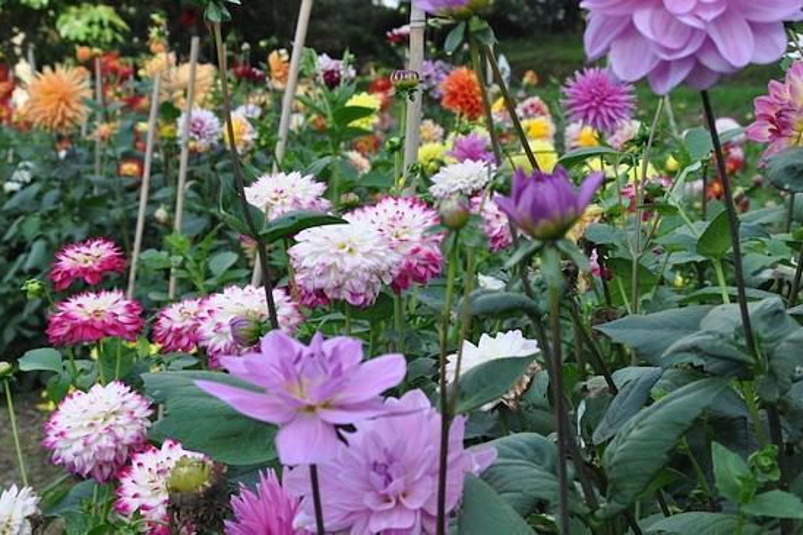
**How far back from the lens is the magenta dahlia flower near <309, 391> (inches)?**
42.5 inches.

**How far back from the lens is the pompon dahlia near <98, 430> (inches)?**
62.8 inches.

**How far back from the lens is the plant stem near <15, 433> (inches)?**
72.4 inches.

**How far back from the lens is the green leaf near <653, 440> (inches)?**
46.7 inches.

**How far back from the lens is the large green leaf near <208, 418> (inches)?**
51.2 inches.

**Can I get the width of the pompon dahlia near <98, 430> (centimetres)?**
10.5 centimetres.

